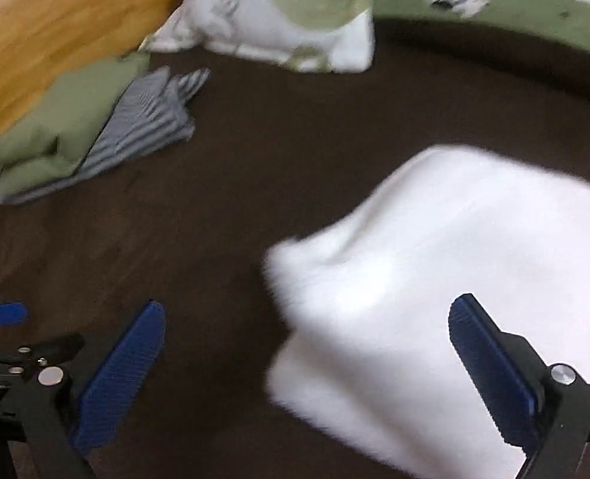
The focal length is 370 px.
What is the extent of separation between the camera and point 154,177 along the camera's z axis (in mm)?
460

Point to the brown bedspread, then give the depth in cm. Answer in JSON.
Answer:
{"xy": [246, 179], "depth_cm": 42.3}

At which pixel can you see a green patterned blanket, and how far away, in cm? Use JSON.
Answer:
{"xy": [573, 13], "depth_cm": 37.1}

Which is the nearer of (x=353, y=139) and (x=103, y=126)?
(x=353, y=139)

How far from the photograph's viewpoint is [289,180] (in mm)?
409

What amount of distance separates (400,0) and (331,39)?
159 millimetres

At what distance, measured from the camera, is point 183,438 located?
237mm

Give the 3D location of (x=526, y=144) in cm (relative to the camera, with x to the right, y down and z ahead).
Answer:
(29.3, -11.1, 38.2)

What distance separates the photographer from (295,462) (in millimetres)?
218

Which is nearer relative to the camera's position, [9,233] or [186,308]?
[186,308]

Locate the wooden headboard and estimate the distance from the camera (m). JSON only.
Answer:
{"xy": [28, 18], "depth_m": 0.625}

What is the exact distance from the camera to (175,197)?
422 mm

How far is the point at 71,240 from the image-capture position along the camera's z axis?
1.313 feet

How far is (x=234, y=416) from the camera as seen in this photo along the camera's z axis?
0.807 ft

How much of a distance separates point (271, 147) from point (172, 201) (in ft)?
0.474

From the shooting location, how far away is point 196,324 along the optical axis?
0.303 meters

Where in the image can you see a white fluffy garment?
(416, 295)

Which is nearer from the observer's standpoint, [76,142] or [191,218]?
[191,218]

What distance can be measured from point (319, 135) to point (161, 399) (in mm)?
357

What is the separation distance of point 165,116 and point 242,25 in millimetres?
310

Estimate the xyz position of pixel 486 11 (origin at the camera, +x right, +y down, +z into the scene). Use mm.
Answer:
(318, -364, 451)
